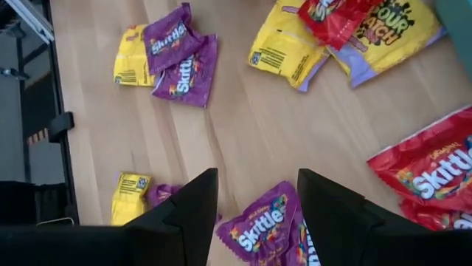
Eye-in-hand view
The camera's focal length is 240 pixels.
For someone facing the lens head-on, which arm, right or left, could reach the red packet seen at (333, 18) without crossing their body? left
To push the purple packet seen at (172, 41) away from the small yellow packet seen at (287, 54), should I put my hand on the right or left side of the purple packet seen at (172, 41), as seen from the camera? right
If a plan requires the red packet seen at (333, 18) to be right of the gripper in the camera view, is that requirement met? yes
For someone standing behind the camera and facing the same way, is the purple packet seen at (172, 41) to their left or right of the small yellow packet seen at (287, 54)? left
